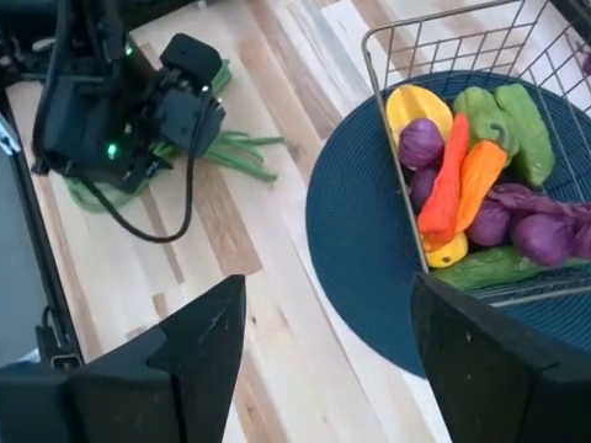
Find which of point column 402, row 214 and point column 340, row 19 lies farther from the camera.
Point column 340, row 19.

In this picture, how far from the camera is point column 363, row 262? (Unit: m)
About 0.455 m.

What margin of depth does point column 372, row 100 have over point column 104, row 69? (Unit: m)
About 0.219 m.

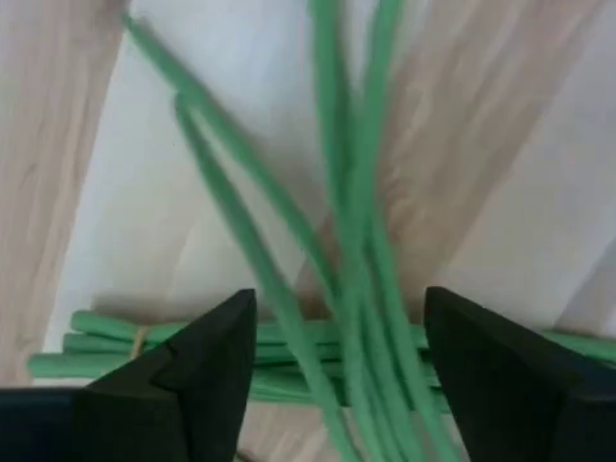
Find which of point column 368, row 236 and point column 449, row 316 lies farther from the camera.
Point column 368, row 236.

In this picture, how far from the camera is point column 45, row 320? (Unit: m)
About 0.176 m.

